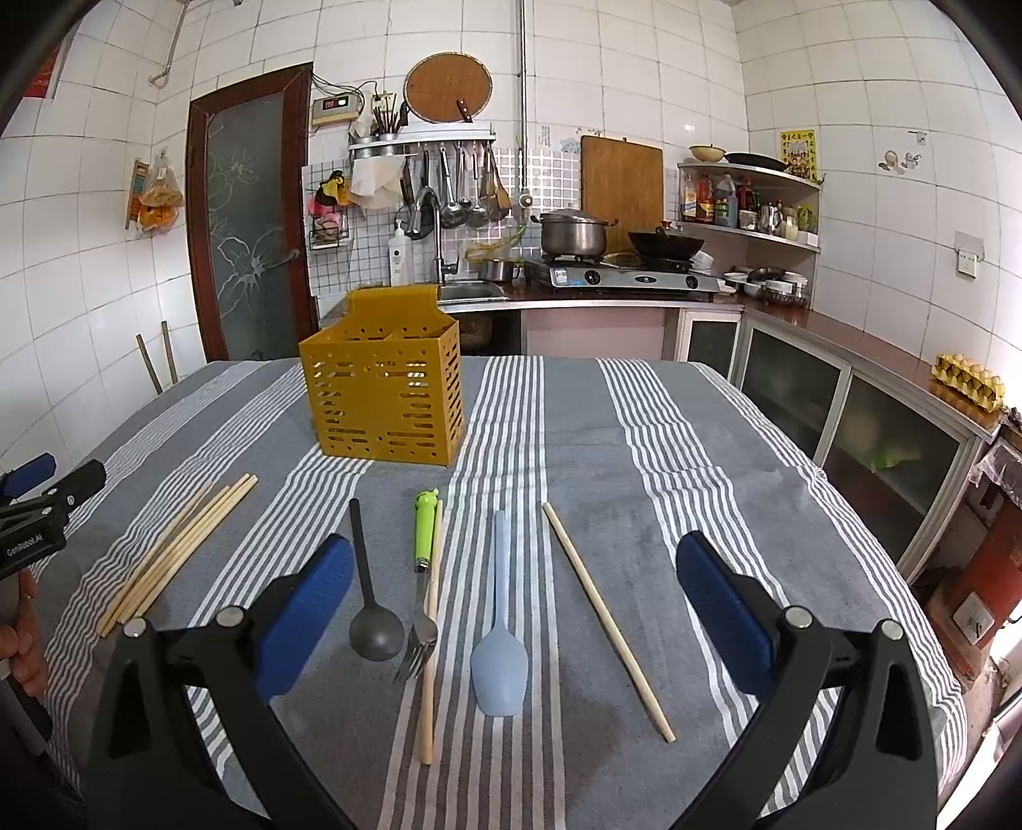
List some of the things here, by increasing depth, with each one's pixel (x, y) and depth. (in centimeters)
wooden chopstick: [426, 719]; 16.1 cm
wooden chopstick: [649, 699]; 16.4 cm
light blue spatula: [499, 666]; 19.1 cm
metal fork: [423, 636]; 21.0 cm
black ladle: [376, 633]; 21.1 cm
wooden chopstick: [244, 485]; 33.4 cm
yellow plastic basket: [383, 381]; 35.3 cm
gas stove: [623, 271]; 125.3 cm
stainless steel pot: [565, 232]; 126.1 cm
black wok: [661, 244]; 130.3 cm
stainless steel pot: [770, 219]; 133.2 cm
white soap bottle: [400, 257]; 145.6 cm
stainless steel pot: [496, 271]; 151.7 cm
wooden cutting board: [621, 181]; 152.0 cm

